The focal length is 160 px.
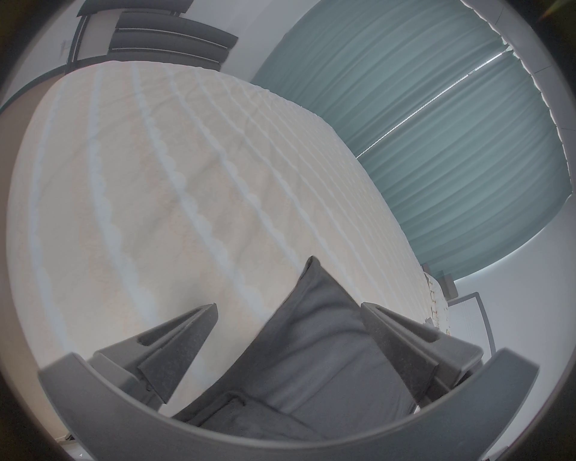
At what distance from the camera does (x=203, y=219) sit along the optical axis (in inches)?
5.77

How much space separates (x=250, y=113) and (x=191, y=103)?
15.3 centimetres

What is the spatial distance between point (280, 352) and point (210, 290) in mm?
88

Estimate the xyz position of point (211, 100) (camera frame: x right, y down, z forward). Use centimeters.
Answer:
(-15.8, -27.2, 24.6)

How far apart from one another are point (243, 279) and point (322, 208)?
22.3 centimetres

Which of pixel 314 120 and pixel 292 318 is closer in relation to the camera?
pixel 292 318

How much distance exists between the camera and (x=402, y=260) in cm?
63.1

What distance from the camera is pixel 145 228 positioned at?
0.11 m

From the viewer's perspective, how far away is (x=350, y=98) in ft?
3.70

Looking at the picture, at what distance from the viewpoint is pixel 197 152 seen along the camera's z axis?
0.17 meters

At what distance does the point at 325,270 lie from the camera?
8.62 inches

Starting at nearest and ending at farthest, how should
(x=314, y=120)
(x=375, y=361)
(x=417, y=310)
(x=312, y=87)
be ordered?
(x=375, y=361), (x=417, y=310), (x=314, y=120), (x=312, y=87)

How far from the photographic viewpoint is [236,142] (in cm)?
23.4

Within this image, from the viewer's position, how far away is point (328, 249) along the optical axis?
0.862ft

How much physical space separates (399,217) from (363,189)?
1.00 metres

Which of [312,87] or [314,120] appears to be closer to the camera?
[314,120]

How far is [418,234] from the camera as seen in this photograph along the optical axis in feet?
4.22

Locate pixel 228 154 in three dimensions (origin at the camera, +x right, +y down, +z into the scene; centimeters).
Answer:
(-8.7, -11.3, 20.9)

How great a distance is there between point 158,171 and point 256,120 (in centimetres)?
27.9

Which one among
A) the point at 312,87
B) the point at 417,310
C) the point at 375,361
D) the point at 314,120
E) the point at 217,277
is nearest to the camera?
the point at 217,277

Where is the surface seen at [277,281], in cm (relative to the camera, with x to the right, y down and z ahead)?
(-1.1, 5.7, 17.1)

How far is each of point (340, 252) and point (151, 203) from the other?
288 mm

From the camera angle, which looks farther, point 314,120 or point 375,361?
point 314,120
